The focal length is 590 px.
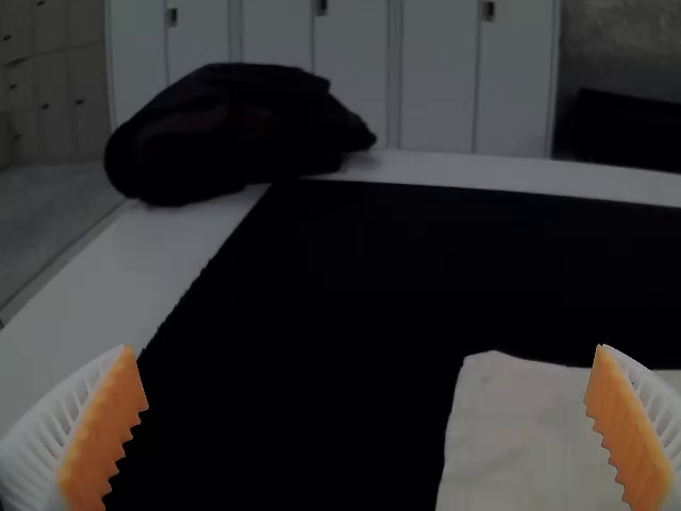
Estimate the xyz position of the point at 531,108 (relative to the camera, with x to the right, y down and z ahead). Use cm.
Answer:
(96.1, -94.5, 329.2)

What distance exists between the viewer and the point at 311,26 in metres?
3.22

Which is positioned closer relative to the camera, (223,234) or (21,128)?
(223,234)

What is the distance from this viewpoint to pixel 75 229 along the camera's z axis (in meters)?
2.64

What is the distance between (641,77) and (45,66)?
4.35 meters

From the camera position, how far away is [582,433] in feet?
1.26

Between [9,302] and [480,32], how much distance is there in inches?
112.21

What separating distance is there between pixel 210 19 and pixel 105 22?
0.81 m

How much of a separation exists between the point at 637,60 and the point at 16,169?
4731 mm

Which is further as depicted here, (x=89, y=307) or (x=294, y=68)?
(x=294, y=68)

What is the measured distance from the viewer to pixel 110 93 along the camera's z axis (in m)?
3.50

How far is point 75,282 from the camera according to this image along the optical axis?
61.5cm

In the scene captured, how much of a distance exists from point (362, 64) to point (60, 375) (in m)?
3.13

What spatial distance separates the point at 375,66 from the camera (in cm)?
329.9

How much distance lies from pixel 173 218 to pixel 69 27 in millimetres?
3584

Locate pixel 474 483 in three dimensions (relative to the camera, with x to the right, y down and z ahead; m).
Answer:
(0.066, 0.140, 0.349)

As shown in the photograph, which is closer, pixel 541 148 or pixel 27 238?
pixel 27 238

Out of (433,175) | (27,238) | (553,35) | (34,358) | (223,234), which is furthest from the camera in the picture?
(553,35)

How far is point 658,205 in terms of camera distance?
85.3 cm

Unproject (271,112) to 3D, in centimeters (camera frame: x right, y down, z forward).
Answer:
(-15.3, -23.7, 86.9)

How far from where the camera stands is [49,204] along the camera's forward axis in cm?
297.8

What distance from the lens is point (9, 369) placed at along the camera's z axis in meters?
0.45

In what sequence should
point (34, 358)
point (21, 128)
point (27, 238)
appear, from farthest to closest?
point (21, 128), point (27, 238), point (34, 358)
